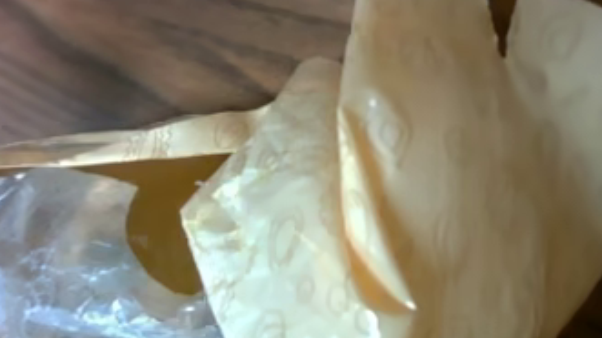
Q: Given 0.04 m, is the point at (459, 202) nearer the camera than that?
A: Nope.
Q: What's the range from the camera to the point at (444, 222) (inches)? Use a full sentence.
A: From the viewpoint of this photo, the point at (444, 222) is 3 in away.
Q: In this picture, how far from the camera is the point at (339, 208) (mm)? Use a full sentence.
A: The distance from the camera to the point at (339, 208) is 73 mm.
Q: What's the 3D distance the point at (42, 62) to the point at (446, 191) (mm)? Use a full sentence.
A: distance from the point at (42, 62) to the point at (446, 191) is roughly 115 mm
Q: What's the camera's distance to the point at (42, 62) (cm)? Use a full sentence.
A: The distance between the lens and the point at (42, 62) is 15 cm.
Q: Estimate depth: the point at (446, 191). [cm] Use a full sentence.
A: Along the camera's viewing axis, the point at (446, 191) is 7 cm out.
